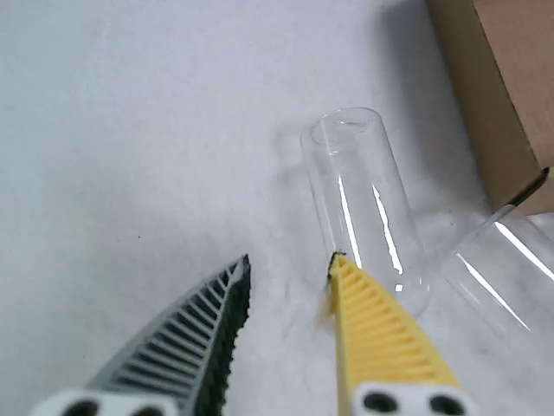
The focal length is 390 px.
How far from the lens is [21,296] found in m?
0.21

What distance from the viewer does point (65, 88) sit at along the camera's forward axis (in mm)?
265

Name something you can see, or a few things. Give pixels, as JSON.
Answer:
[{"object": "box", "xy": [512, 86]}, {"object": "clear bottle", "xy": [363, 199]}]

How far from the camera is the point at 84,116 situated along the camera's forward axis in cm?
25.3

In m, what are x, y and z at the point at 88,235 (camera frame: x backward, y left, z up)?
(-0.220, 0.106, -0.015)

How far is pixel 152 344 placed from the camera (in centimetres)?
9.0

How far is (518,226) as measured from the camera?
0.18 metres

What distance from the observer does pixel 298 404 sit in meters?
0.17

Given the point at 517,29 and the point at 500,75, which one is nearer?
the point at 500,75

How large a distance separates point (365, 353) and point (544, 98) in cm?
19.4

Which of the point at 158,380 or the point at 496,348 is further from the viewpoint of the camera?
the point at 496,348

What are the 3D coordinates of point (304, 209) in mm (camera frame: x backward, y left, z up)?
(-207, -14, 0)

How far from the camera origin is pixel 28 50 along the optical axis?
0.937 ft

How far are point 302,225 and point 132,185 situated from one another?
0.338ft

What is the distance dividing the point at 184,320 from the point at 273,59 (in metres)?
0.19

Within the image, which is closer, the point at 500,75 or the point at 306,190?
the point at 500,75

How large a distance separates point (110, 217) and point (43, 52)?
5.98 inches

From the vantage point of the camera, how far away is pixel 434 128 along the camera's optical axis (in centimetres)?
21.3
